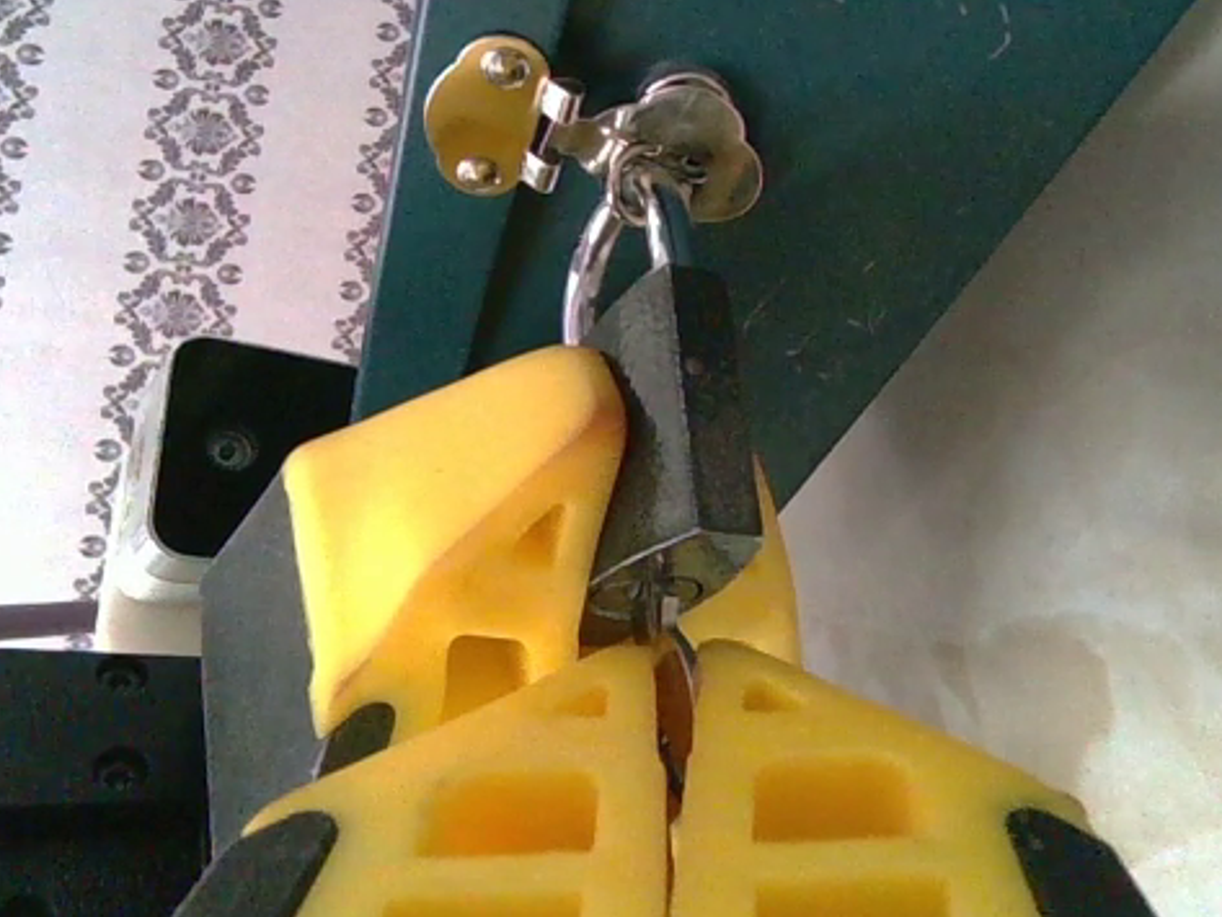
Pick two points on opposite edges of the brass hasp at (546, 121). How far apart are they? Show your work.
Real size: about 3.7 cm
Edges: (424, 107), (749, 145)
Apparent size = sqrt((749 - 424)^2 + (145 - 107)^2) = 327 px
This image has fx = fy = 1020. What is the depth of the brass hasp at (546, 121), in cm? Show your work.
Depth = focal length * real size / apparent size = 1020 * 3.7 / 327 = 11.5 cm
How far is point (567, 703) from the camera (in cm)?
8.0
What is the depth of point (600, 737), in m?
0.073
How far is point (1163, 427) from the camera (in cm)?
12.4
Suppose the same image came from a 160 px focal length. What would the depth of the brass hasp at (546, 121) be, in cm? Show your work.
Depth = focal length * real size / apparent size = 160 * 3.7 / 327 = 1.8 cm
